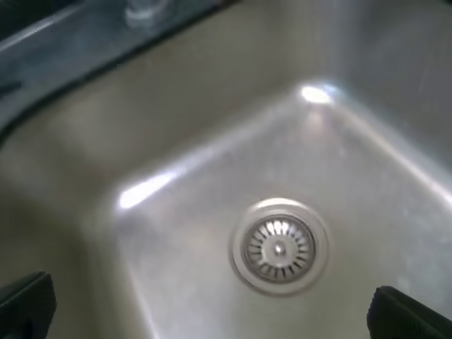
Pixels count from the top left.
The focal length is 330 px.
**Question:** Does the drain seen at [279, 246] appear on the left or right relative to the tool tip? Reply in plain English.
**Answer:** Should be right.

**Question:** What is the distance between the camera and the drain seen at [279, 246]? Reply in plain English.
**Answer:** Roughly 35.5 centimetres.

